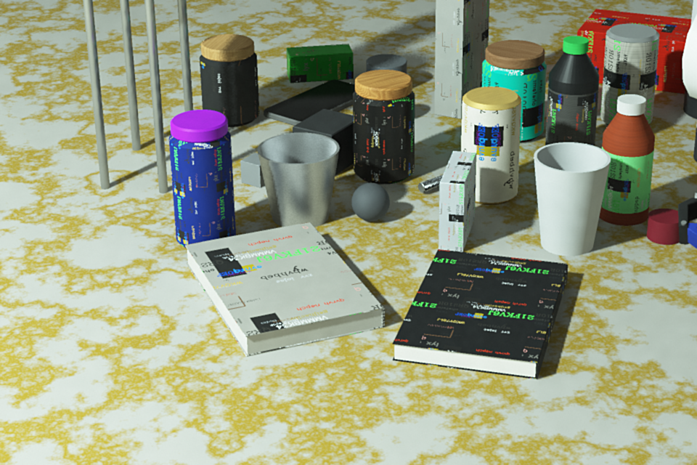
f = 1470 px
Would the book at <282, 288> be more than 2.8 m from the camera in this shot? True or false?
false

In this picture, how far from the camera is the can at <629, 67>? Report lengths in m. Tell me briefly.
Estimated at 1.83 m.

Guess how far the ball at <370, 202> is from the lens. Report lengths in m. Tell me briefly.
I'd estimate 1.61 m.

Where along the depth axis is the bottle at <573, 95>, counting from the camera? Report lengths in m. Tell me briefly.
I'd say 1.74 m.

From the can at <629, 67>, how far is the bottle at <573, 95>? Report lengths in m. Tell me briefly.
My estimate is 0.13 m.

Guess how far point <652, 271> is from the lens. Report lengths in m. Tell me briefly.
I'd say 1.53 m.

